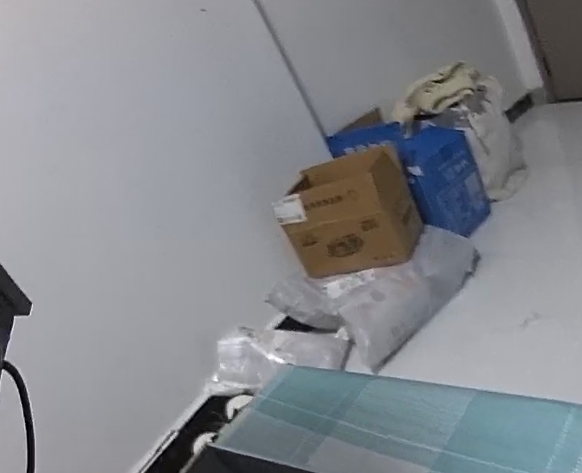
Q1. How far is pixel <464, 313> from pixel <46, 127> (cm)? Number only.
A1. 95.4

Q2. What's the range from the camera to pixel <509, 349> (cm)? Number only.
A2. 85.3

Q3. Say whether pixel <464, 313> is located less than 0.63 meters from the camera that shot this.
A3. No

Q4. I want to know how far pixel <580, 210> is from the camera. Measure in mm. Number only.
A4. 1175

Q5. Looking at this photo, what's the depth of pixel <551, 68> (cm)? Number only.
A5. 209.7

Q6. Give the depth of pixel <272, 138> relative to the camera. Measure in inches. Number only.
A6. 48.7

